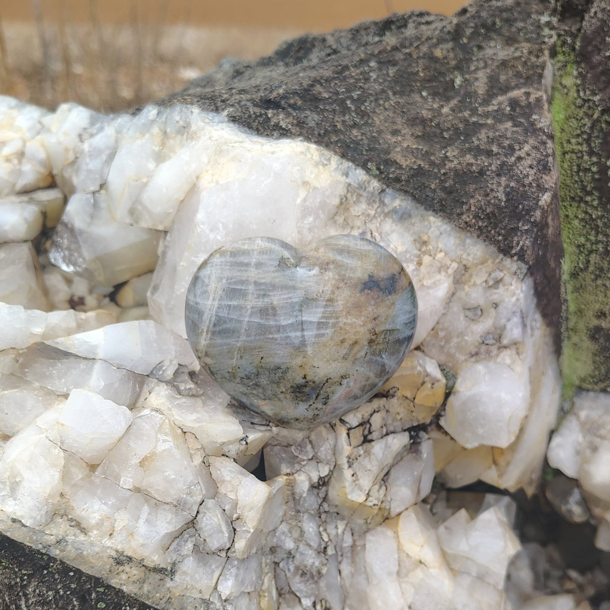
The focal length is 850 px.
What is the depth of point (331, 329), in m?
0.224
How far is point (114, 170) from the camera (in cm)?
26.7
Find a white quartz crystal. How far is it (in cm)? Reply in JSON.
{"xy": [130, 345], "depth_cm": 24.8}
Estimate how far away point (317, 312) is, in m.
0.223
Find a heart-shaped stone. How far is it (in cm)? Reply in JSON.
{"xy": [301, 324], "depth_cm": 22.3}
